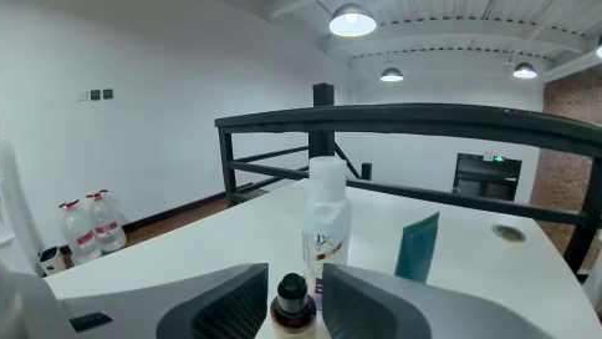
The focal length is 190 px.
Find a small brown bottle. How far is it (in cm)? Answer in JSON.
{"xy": [294, 310], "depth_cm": 10.8}
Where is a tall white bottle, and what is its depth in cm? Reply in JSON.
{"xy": [326, 213], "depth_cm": 13.0}
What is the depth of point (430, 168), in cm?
442.9
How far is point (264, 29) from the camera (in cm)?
252.9
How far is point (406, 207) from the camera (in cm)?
36.3
